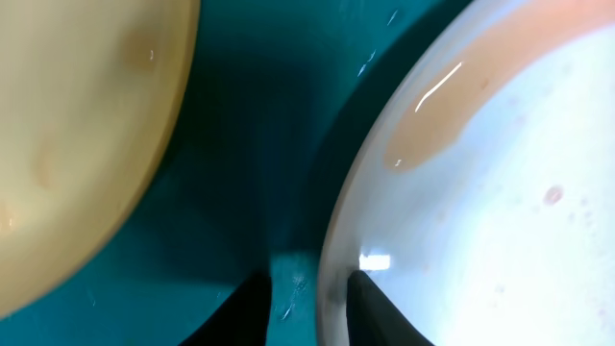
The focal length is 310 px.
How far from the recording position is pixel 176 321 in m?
0.099

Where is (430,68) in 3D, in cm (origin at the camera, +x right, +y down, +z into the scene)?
(3.1, -2.7, 8.0)

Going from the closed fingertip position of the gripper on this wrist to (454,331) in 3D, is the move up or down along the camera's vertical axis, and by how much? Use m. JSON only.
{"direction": "down", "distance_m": 0.019}

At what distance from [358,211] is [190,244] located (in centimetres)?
5.0

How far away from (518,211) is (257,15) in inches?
3.69

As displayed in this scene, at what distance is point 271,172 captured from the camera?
0.286 feet

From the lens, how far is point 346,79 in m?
0.081

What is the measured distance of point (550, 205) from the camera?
9.6cm

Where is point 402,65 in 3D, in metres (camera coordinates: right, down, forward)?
(0.024, -0.028, 0.079)

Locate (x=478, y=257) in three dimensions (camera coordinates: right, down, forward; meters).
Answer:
(0.053, 0.026, 0.098)

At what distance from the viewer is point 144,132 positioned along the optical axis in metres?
0.077

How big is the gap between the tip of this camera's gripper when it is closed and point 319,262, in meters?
0.008

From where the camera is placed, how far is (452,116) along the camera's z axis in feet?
0.275

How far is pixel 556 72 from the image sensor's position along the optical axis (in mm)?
84

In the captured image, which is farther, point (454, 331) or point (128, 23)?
point (454, 331)

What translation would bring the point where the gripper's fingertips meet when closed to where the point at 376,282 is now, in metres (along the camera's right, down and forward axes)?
(0.022, 0.000, 0.001)

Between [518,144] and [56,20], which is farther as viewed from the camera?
[518,144]

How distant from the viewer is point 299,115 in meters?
0.083

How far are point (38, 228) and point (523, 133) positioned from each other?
135 mm

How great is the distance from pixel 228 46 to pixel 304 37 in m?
0.019

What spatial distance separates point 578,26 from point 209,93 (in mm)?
98

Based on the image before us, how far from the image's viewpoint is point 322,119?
0.274 ft

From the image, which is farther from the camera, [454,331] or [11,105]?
[454,331]

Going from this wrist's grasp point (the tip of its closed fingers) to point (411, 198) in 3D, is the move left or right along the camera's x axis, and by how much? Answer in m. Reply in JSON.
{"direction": "right", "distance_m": 0.030}

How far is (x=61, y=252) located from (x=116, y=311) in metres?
0.026
